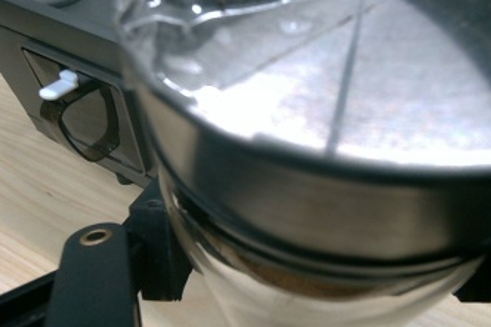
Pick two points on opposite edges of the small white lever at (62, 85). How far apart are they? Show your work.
Actual size: about 2.0 cm
Endpoints: (45, 100), (75, 74)
Size in the image = sqrt((75 - 45)^2 + (100 - 74)^2) = 40 px
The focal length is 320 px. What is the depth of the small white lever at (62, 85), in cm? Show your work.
Depth = focal length * actual size / size in the image = 320 * 2.0 / 40 = 16.0 cm
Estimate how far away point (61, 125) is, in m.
0.182
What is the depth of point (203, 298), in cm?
20.6
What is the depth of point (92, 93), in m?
0.183
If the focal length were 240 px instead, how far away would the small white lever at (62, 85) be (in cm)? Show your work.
Depth = focal length * actual size / size in the image = 240 * 2.0 / 40 = 12.0 cm
